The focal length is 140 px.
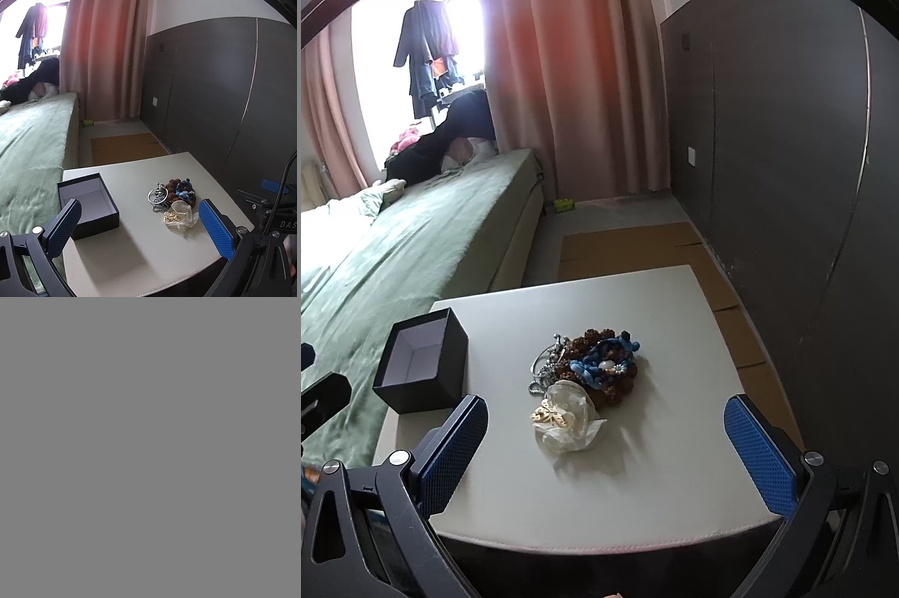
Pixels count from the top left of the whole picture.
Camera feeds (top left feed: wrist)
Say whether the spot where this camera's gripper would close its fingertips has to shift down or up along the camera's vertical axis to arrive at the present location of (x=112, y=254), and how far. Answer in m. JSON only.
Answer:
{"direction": "down", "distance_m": 0.149}

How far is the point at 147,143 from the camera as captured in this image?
1413 mm

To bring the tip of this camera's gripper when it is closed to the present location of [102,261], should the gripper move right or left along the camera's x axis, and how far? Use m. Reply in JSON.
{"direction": "left", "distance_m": 0.071}

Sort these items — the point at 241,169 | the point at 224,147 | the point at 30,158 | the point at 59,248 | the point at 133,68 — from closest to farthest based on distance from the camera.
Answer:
the point at 59,248 < the point at 30,158 < the point at 241,169 < the point at 224,147 < the point at 133,68

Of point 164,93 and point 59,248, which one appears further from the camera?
point 164,93

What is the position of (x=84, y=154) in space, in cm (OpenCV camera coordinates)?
(-56.2, 4.8, 114.7)

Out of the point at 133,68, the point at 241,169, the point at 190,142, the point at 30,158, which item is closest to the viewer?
the point at 30,158

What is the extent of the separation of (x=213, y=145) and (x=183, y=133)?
0.33m

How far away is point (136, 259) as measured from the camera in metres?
0.19

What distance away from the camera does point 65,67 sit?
117.6 cm

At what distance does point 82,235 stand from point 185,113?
3.359 feet

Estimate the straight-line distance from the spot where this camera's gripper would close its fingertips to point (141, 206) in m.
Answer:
0.20

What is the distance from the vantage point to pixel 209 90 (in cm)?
77.9

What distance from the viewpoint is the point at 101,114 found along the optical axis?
1666mm

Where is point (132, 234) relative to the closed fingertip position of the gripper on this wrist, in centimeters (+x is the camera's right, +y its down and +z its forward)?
(-2.1, 12.6, 11.4)

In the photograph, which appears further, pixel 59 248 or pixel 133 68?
pixel 133 68

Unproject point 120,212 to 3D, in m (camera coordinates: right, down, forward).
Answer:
(-0.060, 0.140, 0.285)

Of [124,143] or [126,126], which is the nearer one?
[124,143]

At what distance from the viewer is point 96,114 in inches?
65.05

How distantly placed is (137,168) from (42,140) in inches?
17.78

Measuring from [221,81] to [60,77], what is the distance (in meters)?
1.55

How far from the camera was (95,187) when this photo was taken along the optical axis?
31.2 centimetres

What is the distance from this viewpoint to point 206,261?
0.629 ft

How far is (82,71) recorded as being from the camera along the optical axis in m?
1.29

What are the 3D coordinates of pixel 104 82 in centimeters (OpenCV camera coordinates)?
(-49.1, -76.6, 142.9)

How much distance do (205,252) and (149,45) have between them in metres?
1.85

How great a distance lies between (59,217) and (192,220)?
0.27m
